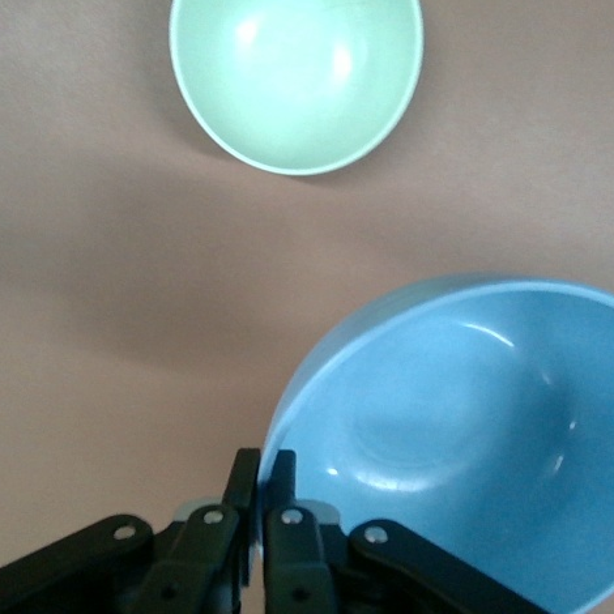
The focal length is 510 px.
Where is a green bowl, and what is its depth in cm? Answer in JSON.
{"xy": [297, 77], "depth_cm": 31.6}
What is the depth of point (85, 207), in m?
0.342
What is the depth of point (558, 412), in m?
0.179
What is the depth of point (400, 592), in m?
0.099
